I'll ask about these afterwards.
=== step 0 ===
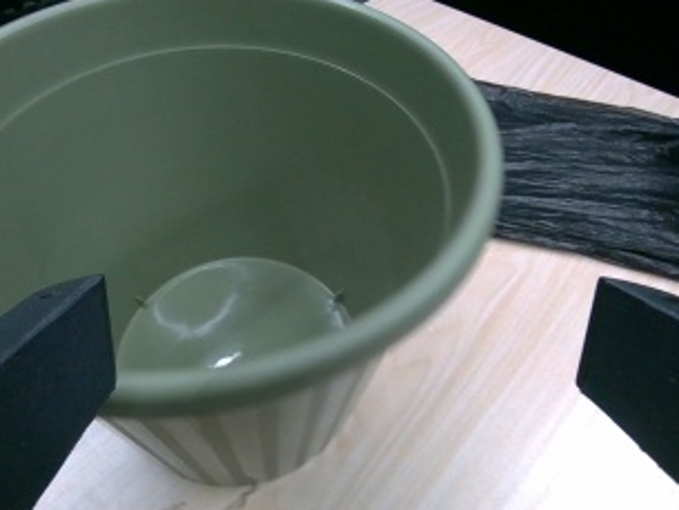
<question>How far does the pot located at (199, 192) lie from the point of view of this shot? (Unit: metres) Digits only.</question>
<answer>0.31</answer>
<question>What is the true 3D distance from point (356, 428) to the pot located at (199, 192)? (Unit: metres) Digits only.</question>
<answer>0.18</answer>
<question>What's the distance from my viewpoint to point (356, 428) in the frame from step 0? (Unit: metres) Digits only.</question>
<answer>0.30</answer>
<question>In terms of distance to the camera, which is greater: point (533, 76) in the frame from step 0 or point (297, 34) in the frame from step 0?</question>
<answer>point (533, 76) in the frame from step 0</answer>
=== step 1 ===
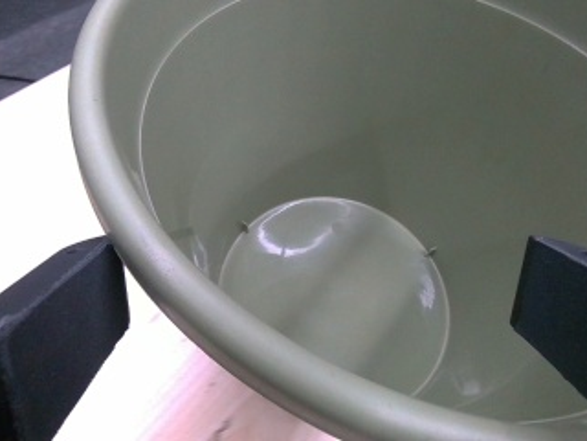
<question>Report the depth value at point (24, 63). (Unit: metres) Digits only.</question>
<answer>1.35</answer>
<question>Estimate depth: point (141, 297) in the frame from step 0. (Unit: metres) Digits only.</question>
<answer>0.33</answer>
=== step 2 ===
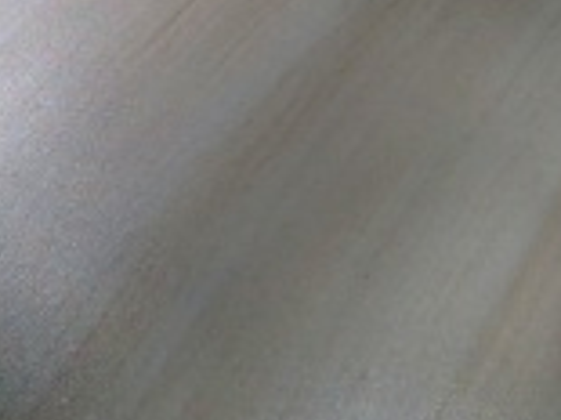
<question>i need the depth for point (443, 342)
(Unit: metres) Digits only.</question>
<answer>0.10</answer>
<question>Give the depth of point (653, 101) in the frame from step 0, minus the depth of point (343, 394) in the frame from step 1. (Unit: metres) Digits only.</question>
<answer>0.48</answer>
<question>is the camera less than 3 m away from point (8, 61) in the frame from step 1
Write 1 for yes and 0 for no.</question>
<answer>1</answer>
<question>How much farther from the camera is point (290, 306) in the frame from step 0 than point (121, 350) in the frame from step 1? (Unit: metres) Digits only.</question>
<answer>0.10</answer>
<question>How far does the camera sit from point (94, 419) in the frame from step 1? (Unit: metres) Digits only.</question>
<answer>0.23</answer>
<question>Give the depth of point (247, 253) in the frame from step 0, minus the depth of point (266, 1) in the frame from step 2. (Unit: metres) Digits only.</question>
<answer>0.24</answer>
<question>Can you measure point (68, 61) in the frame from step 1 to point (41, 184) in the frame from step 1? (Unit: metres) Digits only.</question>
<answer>1.31</answer>
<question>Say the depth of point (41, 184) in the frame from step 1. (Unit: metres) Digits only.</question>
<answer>0.31</answer>
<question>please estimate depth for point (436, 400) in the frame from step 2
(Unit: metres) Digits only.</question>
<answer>0.10</answer>
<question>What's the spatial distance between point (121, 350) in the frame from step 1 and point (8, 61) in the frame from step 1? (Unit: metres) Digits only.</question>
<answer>1.55</answer>
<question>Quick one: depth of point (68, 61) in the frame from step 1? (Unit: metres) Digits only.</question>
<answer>1.36</answer>
